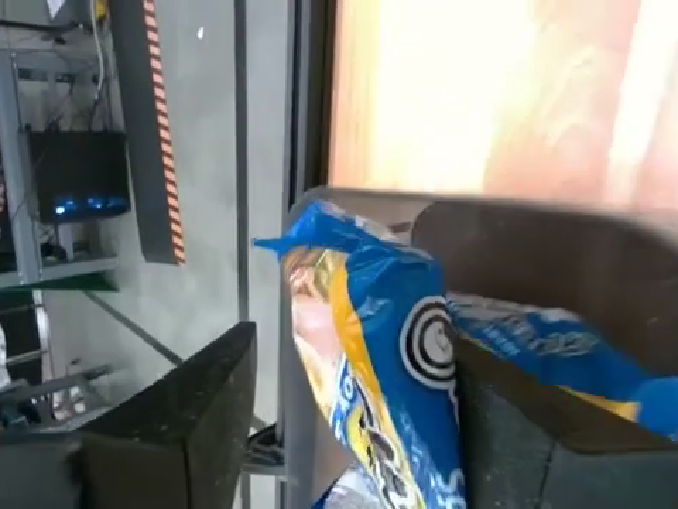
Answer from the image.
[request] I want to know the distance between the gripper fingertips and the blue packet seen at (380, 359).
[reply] Estimated at 2.2 cm.
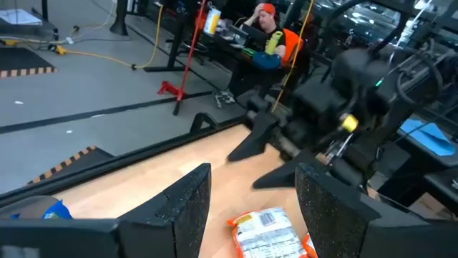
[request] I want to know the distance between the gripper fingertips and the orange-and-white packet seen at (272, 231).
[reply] Estimated at 35.1 cm.
